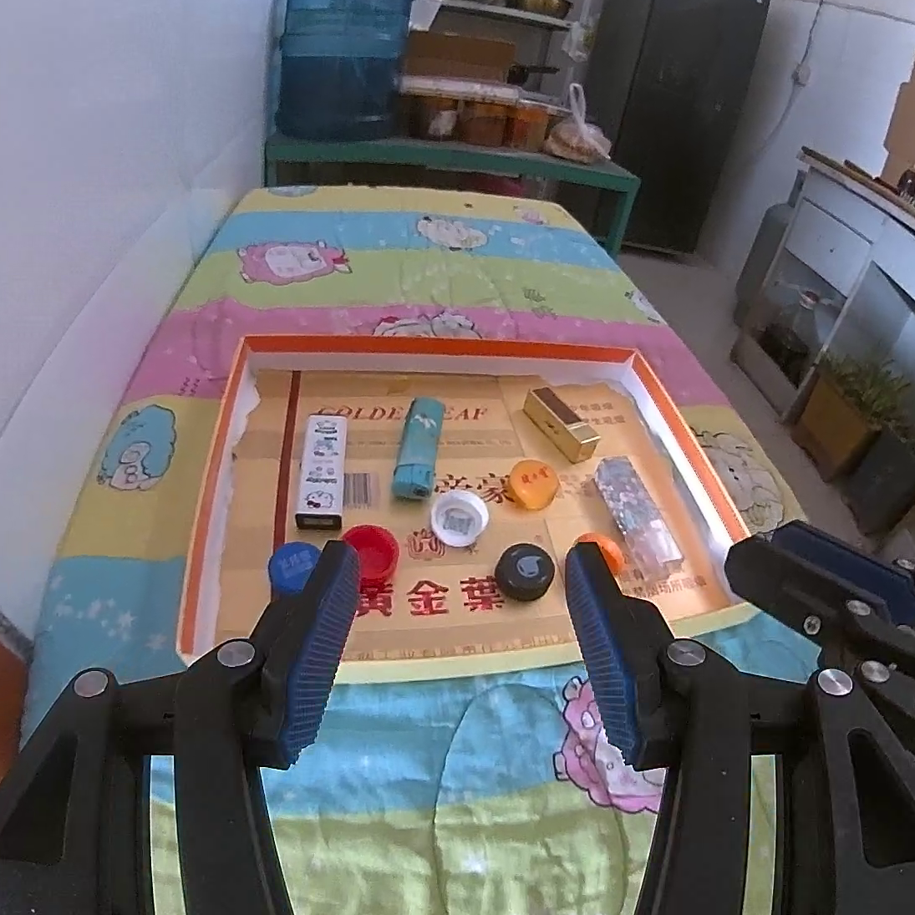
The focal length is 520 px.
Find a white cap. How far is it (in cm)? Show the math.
Position in the image: (459, 516)
Edges: (430, 518), (489, 518)
Apparent size = 489 - 430 = 59 px
Real size: about 3.2 cm
Depth = focal length * real size / apparent size = 520 * 3.2 / 59 = 28.2 cm
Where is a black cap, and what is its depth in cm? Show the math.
Position in the image: (524, 572)
Edges: (498, 559), (549, 584)
Apparent size = sqrt((549 - 498)^2 + (584 - 559)^2) = 57 px
Real size: about 3.0 cm
Depth = focal length * real size / apparent size = 520 * 3.0 / 57 = 27.4 cm
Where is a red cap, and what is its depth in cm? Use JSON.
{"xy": [375, 542], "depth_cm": 26.0}
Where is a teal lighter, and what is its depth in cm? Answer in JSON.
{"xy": [413, 479], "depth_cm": 28.4}
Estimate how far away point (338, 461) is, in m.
0.288
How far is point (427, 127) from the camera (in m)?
0.976
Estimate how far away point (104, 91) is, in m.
0.228
